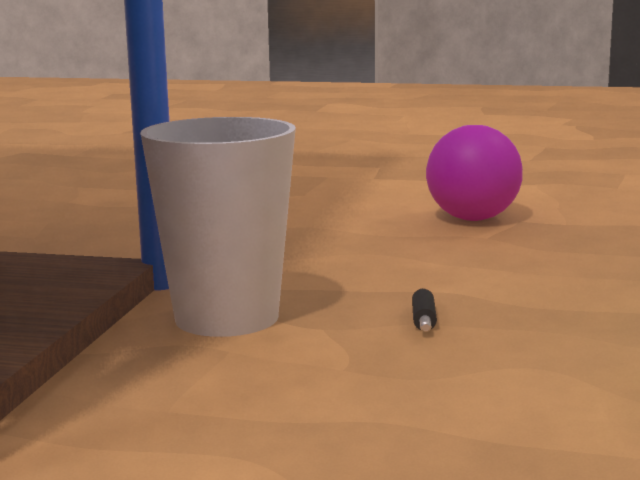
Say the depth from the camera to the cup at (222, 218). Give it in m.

Looks like 0.511 metres.

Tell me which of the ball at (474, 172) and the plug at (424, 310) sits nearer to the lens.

The plug, by the look of it.

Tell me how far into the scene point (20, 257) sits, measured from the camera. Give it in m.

Depth: 0.623 metres.

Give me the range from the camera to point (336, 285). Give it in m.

About 0.611 metres from the camera.

